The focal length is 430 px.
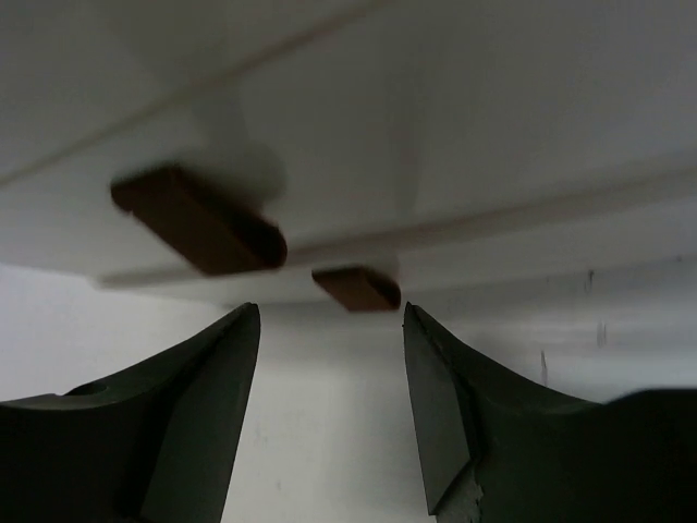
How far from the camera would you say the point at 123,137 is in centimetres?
7.3

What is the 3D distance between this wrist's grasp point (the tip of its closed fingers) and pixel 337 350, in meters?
0.066

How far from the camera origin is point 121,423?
5.9 centimetres

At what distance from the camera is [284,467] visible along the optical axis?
214 millimetres

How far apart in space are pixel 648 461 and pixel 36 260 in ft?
0.608

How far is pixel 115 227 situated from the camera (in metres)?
0.116

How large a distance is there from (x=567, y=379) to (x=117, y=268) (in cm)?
17.5

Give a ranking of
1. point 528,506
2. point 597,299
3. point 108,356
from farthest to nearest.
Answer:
1. point 108,356
2. point 597,299
3. point 528,506

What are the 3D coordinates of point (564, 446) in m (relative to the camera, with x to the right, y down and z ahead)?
(0.024, 0.020, 0.046)

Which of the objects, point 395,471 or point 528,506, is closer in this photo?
point 528,506

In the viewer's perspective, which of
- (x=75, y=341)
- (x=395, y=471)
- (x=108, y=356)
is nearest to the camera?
(x=395, y=471)

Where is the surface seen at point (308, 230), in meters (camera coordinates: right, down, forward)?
(-0.011, -0.010, 0.115)

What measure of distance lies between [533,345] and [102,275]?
6.86 inches

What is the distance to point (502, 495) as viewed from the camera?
63 millimetres

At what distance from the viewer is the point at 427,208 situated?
100 mm

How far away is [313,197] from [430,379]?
0.051 metres

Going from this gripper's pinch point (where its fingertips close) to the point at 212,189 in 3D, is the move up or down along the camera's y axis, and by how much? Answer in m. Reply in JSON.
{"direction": "up", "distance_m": 0.033}

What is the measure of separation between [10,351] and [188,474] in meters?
0.393

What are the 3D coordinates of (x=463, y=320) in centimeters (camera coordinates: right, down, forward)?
(4.9, 2.3, 18.3)

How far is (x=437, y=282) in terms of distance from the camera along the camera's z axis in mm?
175

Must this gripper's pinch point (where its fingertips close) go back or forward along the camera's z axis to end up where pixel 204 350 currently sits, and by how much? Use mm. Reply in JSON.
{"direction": "back", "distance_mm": 50}

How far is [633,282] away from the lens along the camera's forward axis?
6.08 inches

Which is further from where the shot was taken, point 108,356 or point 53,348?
point 53,348

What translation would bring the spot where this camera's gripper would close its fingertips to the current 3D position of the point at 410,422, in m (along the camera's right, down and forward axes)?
(0.033, 0.051, 0.037)

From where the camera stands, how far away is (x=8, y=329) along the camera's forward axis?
37.9 cm

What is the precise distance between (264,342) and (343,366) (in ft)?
0.170
